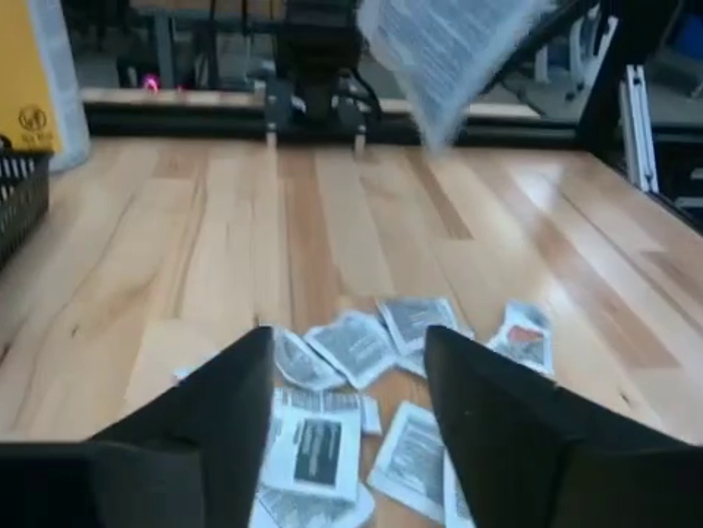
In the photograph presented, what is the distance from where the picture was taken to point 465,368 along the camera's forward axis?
0.087 metres

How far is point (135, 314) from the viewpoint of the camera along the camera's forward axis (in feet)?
1.009

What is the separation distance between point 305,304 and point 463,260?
0.477ft

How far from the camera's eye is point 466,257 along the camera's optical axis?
0.408 metres

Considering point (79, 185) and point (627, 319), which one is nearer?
point (627, 319)

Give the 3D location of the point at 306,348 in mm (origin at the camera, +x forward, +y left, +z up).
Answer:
(296, 29, -53)

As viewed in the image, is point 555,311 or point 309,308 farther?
point 555,311

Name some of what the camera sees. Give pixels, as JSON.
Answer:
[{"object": "packet", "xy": [453, 52]}]

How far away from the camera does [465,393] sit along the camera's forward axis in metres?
0.088

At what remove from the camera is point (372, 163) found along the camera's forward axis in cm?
54.9

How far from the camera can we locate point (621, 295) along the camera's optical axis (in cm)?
38.5

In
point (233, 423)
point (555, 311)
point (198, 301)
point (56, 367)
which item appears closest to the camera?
point (233, 423)

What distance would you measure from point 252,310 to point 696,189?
0.646m

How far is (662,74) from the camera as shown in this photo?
3.834 meters

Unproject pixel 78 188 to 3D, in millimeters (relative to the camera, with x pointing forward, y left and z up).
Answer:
(438, 266, 74)

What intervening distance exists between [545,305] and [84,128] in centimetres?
47.5

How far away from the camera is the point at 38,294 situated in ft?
1.025

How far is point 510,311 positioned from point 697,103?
4.046 m
